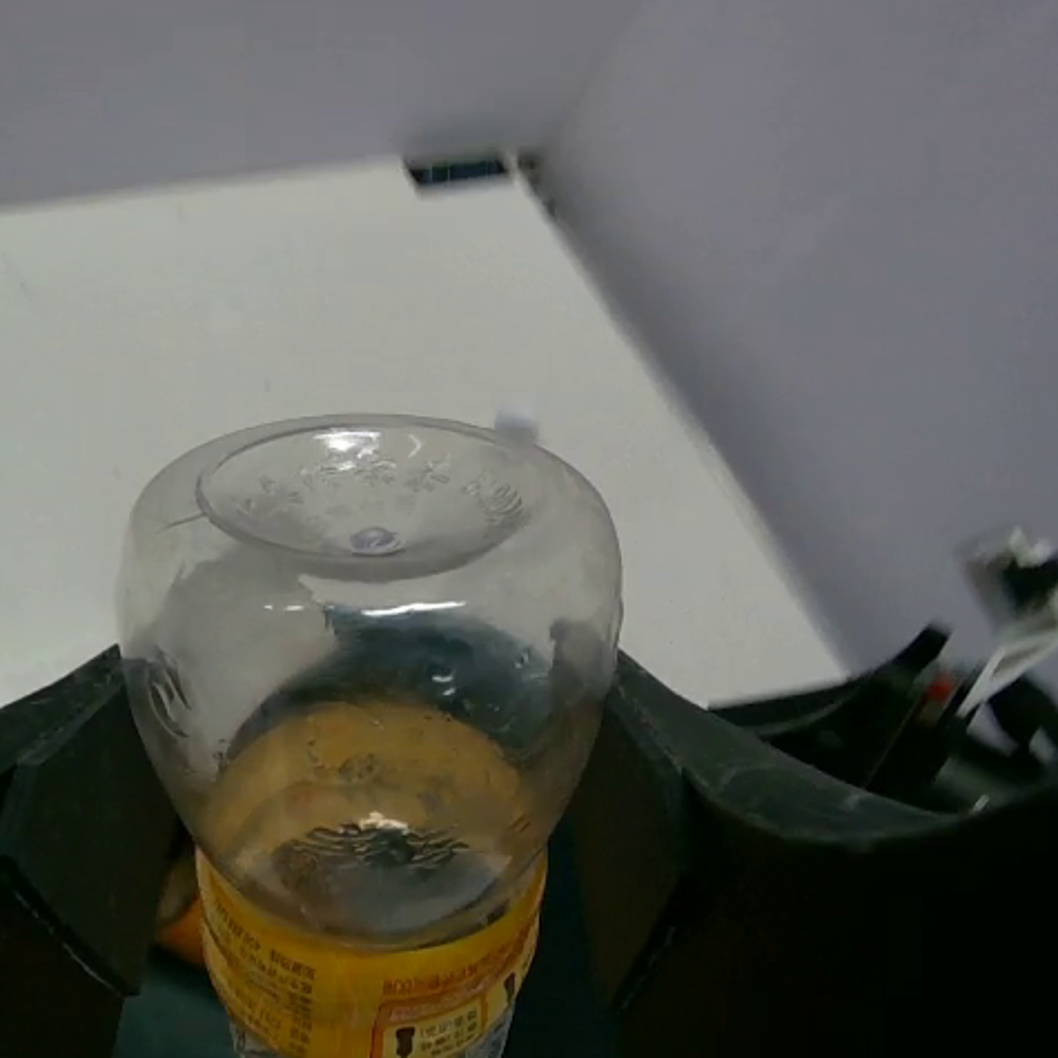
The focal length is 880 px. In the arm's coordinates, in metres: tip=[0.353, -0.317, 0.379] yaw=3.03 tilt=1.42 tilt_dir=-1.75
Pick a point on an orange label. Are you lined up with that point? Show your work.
Orange label: at (330, 1003)
Where the gripper would land if it went straight down: (132, 910)
Offset right in the image ≈ -0.006 m (measured parallel to the ground, though from here the point appears right of the landing spot)
Offset up in the image ≈ -0.055 m
Image right, in the arm's axes = (cos(yaw), sin(yaw)) = (cos(3.03), sin(3.03)) = (-0.994, 0.111)
Image up, in the arm's axes = (-sin(yaw), cos(yaw)) = (-0.111, -0.994)
Move = offset right × image right + offset up × image up = -0.006 × (-0.994, 0.111) + (-0.055) × (-0.111, -0.994) = (0.012, 0.054) m
Target = tip + move = (0.353, -0.317) + (0.012, 0.054) = (0.365, -0.263) m
Distance to move = √(0.012² + 0.054²) = 0.055 m
Lined up (within 0.02 m)? 0.055 ≥ 0.02, so no
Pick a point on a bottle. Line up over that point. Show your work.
Bottle: at (370, 874)
Where the gripper would land if it went straight down: (132, 910)
Offset right in the image ≈ -0.005 m (measured parallel to the ground, though from here the point appears right of the landing spot)
Offset up in the image ≈ -0.041 m (measured parallel to the ground, though from here the point appears above the landing spot)
Image right, in the arm's axes = (cos(yaw), sin(yaw)) = (cos(3.03), sin(3.03)) = (-0.994, 0.111)
Image up, in the arm's axes = (-sin(yaw), cos(yaw)) = (-0.111, -0.994)
Move = offset right × image right + offset up × image up = -0.005 × (-0.994, 0.111) + (-0.041) × (-0.111, -0.994) = (0.010, 0.040) m
Target = tip + move = (0.353, -0.317) + (0.010, 0.040) = (0.363, -0.277) m
Distance to move = √(0.010² + 0.040²) = 0.041 m
Lined up to begin with (within 0.02 m)? 0.041 ≥ 0.02, so no
